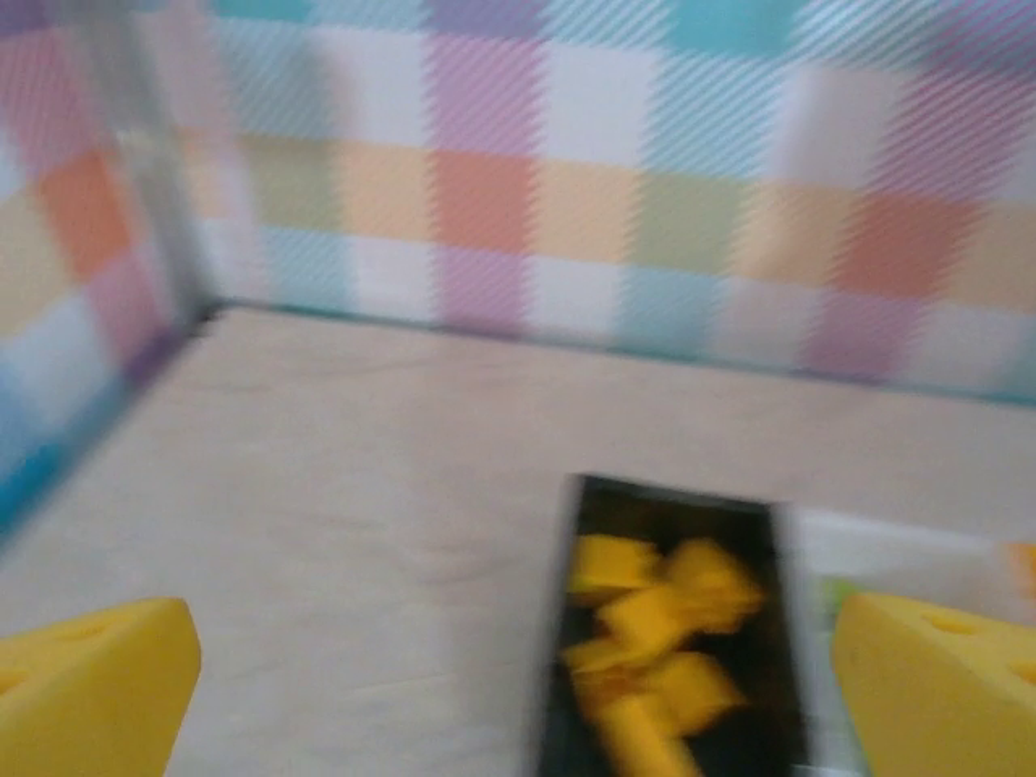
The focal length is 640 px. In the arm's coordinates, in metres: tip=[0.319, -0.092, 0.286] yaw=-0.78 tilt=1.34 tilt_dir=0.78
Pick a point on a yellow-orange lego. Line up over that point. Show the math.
Yellow-orange lego: at (612, 567)
Where the gripper would land: below the image
Error right in the image ≈ 0.075 m
Error up in the image ≈ 0.176 m
Image right, in the arm's axes = (cos(yaw), sin(yaw)) = (cos(-0.78), sin(-0.78)) = (0.711, -0.703)
Image up, in the arm's axes = (-sin(yaw), cos(yaw)) = (0.703, 0.711)
Move = error right × image right + error up × image up = 0.075 × (0.711, -0.703) + 0.176 × (0.703, 0.711) = (0.177, 0.072) m
Target = tip + move = (0.319, -0.092) + (0.177, 0.072) = (0.496, -0.020) m
Length of the move = √(0.177² + 0.072²) = 0.191 m
Lined up to begin with (within 0.02 m)? 0.191 ≥ 0.02, so no
